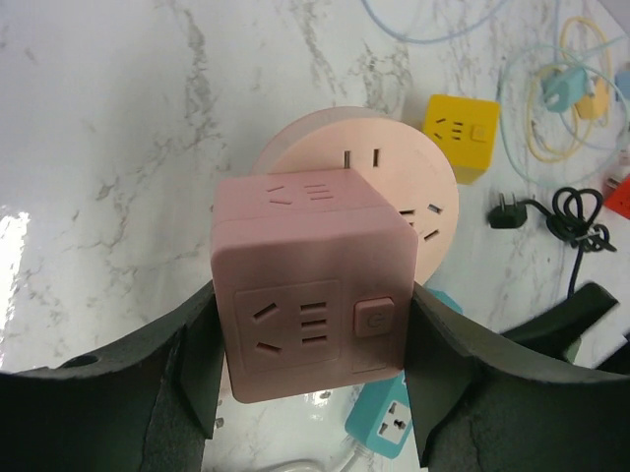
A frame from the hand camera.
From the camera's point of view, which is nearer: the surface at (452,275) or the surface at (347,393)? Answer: surface at (347,393)
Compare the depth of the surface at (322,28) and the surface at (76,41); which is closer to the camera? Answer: surface at (76,41)
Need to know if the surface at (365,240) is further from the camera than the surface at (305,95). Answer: No
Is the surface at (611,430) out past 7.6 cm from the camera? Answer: No
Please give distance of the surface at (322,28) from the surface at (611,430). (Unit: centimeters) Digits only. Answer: 33.7
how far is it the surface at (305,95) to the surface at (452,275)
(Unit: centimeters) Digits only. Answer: 24.8
